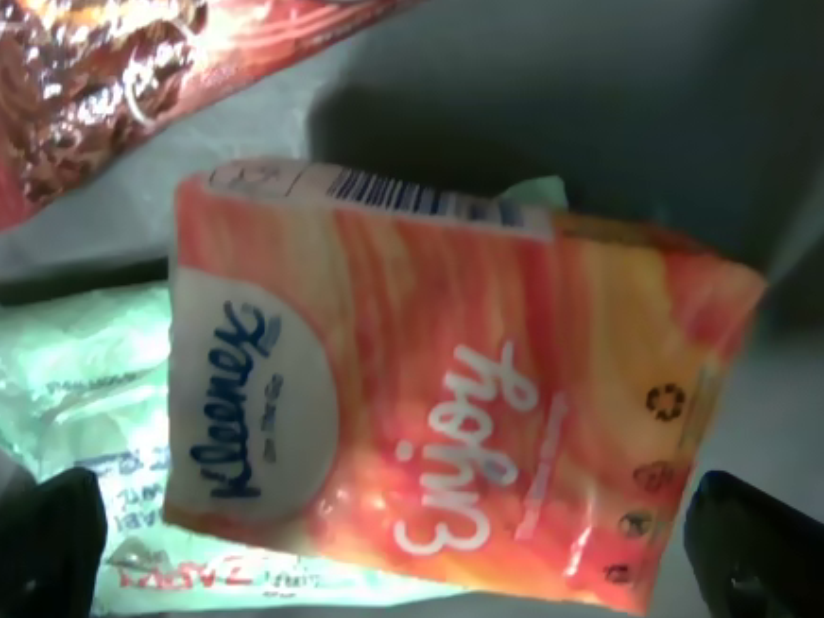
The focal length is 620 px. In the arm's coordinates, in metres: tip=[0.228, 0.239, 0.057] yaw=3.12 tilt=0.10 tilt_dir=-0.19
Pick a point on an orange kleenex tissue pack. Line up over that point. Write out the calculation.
Orange kleenex tissue pack: at (441, 382)
Spot straight below the gripper: (384, 505)
Error right in the image ≈ 0.008 m
Error up in the image ≈ 0.028 m
Image right, in the arm's axes = (cos(yaw), sin(yaw)) = (cos(3.12), sin(3.12)) = (-1.000, 0.022)
Image up, in the arm's axes = (-sin(yaw), cos(yaw)) = (-0.022, -1.000)
Move = error right * image right + error up * image up = 0.008 * (-1.000, 0.022) + 0.028 * (-0.022, -1.000) = (-0.009, -0.028) m
Goal = tip + move = (0.228, 0.239) + (-0.009, -0.028) = (0.219, 0.211) m
Length of the move = sqrt((-0.009)^2 + (-0.028)^2) = 0.029 m
Lined up to begin with (within 0.02 m)? 0.029 >= 0.02, so no
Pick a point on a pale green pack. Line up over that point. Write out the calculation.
Pale green pack: at (65, 401)
Spot straight below the gripper: (384, 505)
Error right in the image ≈ -0.067 m
Error up in the image ≈ -0.002 m
Image right, in the arm's axes = (cos(yaw), sin(yaw)) = (cos(3.12), sin(3.12)) = (-1.000, 0.022)
Image up, in the arm's axes = (-sin(yaw), cos(yaw)) = (-0.022, -1.000)
Move = error right * image right + error up * image up = -0.067 * (-1.000, 0.022) + (-0.002) * (-0.022, -1.000) = (0.067, 0.001) m
Goal = tip + move = (0.228, 0.239) + (0.067, 0.001) = (0.295, 0.240) m
Length of the move = sqrt(0.067^2 + 0.001^2) = 0.067 m
Lined up to begin with (within 0.02 m)? 0.067 >= 0.02, so no
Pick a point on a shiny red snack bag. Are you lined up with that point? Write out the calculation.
Shiny red snack bag: at (104, 61)
Spot straight below the gripper: (384, 505)
Error right in the image ≈ -0.046 m
Error up in the image ≈ 0.063 m
Image right, in the arm's axes = (cos(yaw), sin(yaw)) = (cos(3.12), sin(3.12)) = (-1.000, 0.022)
Image up, in the arm's axes = (-sin(yaw), cos(yaw)) = (-0.022, -1.000)
Move = error right * image right + error up * image up = -0.046 * (-1.000, 0.022) + 0.063 * (-0.022, -1.000) = (0.045, -0.064) m
Goal = tip + move = (0.228, 0.239) + (0.045, -0.064) = (0.273, 0.175) m
Length of the move = sqrt(0.045^2 + (-0.064)^2) = 0.078 m
Lined up (within 0.02 m)? 0.078 >= 0.02, so no
